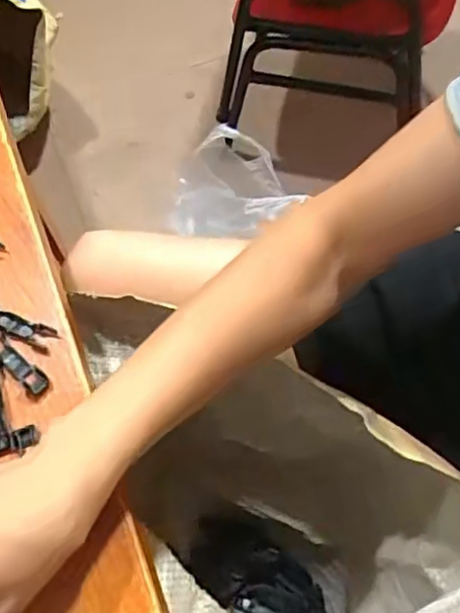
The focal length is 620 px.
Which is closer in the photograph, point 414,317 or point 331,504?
point 414,317

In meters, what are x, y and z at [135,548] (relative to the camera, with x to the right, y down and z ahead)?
(-0.050, 0.127, 0.337)

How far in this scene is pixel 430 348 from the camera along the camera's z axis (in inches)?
18.38

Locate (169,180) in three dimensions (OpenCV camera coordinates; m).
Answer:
(-0.126, -0.262, 1.263)

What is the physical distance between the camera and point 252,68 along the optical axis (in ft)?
3.24

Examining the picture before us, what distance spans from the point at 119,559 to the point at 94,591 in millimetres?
18

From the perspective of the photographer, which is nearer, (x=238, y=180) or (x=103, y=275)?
(x=103, y=275)

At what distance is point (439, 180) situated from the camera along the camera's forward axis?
0.34 m

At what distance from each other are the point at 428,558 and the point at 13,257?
360 millimetres

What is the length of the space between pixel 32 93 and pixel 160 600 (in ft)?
3.20

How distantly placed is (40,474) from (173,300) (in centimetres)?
20.4

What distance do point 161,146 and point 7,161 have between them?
0.82 meters

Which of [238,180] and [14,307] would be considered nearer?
[14,307]

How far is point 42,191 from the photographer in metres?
1.15

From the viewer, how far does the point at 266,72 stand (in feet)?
3.27

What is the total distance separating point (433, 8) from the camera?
85.0 cm

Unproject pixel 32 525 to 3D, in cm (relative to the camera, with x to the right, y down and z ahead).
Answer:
(-8.6, 9.5, 27.8)

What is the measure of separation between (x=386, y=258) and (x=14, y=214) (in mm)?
254

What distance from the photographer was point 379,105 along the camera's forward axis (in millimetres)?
1031

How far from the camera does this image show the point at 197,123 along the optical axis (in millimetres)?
1330

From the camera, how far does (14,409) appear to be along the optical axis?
37.2 cm

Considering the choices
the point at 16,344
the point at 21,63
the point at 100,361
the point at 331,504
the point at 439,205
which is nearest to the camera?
the point at 439,205

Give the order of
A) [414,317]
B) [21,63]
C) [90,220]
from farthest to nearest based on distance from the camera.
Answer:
1. [90,220]
2. [21,63]
3. [414,317]
